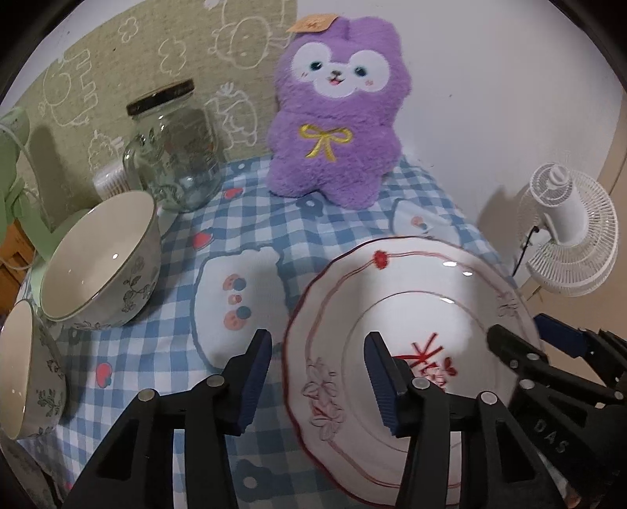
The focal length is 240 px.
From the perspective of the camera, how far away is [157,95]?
12.9 centimetres

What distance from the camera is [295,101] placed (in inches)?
6.84

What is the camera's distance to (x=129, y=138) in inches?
6.07

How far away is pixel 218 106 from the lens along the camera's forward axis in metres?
0.223

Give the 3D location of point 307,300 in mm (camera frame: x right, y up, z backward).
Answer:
(-5, -15, -135)

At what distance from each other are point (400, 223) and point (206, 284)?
18.2 centimetres

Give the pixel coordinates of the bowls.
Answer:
[98,259]

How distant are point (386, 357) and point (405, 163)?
29.8 centimetres

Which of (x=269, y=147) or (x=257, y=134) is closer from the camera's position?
(x=269, y=147)

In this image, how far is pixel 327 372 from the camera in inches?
4.80

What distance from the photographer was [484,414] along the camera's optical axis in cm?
5.1

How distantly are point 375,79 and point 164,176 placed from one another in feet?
0.711

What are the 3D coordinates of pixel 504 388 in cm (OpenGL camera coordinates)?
(12.8, -7.8, -11.2)

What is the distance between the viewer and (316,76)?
0.517 feet

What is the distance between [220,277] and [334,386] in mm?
121

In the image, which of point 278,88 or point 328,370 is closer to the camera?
point 328,370

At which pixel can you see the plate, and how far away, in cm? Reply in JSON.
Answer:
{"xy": [396, 313], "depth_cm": 15.7}

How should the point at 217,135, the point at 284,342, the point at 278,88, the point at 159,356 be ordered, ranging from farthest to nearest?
the point at 217,135, the point at 278,88, the point at 159,356, the point at 284,342

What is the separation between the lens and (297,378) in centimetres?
10.9
